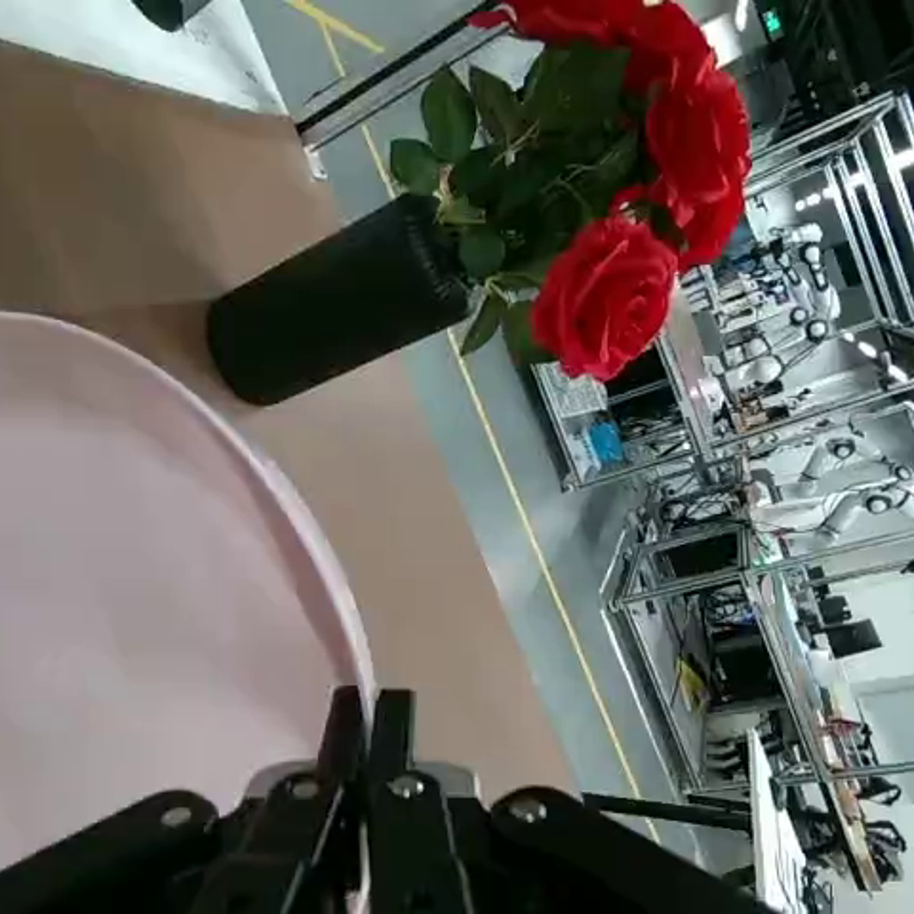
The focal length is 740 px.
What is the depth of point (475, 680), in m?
0.759
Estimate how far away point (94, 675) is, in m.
0.189
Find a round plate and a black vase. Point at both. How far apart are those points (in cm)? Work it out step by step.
Round plate: at (80, 608), depth ≈ 18.6 cm
Black vase: at (376, 286), depth ≈ 49.9 cm
Difference in the image plane ≈ 16.5 cm
Depth difference = 49.9 - 18.6 = 31.3 cm
Total distance = sqrt(difference in the image plane^2 + depth difference^2) = sqrt(16.5^2 + 31.3^2) = 35.4 cm
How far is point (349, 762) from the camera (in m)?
0.120
